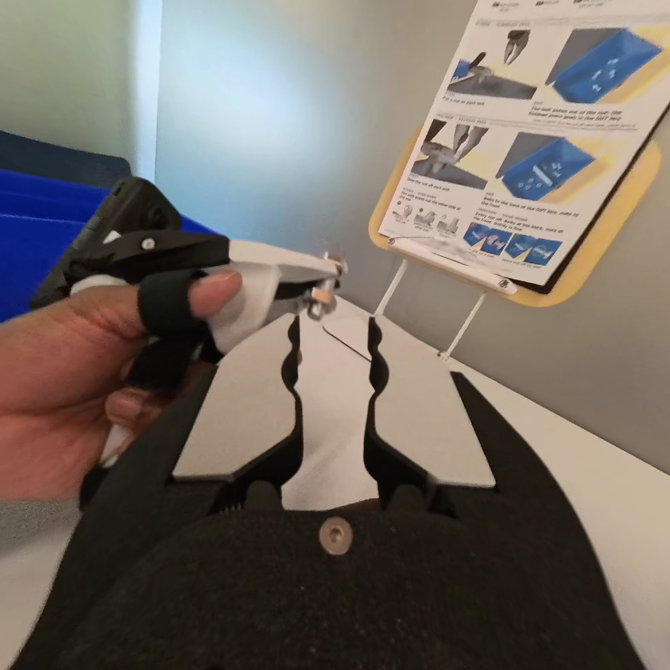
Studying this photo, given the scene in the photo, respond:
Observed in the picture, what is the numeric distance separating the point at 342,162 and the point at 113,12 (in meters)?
0.952

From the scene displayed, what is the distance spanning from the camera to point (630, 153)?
1.097 feet

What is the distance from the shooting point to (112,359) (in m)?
0.130

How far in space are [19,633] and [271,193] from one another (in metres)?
0.802

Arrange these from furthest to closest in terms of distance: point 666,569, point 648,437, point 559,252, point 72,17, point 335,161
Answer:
point 72,17
point 335,161
point 648,437
point 559,252
point 666,569

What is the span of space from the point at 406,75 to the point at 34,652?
27.69 inches

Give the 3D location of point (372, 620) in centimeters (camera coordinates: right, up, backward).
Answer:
(0.5, -4.0, -4.0)

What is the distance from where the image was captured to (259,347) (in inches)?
3.87

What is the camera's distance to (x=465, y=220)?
434 mm

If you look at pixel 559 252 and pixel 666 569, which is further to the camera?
pixel 559 252

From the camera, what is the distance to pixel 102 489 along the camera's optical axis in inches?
2.29

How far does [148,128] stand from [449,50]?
3.470ft

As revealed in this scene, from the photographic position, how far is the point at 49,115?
0.865m

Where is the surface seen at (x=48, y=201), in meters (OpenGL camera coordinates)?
(-0.381, 0.177, -0.379)

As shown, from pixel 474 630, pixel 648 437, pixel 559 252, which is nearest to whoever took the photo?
pixel 474 630

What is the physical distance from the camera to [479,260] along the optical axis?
1.384 ft

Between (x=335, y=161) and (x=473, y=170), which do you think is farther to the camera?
(x=335, y=161)

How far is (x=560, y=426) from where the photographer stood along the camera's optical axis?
1.366ft

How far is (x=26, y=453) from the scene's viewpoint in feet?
0.384

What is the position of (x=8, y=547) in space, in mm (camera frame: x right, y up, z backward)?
(-154, -100, -134)

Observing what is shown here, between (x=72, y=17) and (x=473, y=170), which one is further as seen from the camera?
(x=72, y=17)

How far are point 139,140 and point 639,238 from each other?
140.7 cm

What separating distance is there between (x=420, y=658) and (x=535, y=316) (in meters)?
0.523
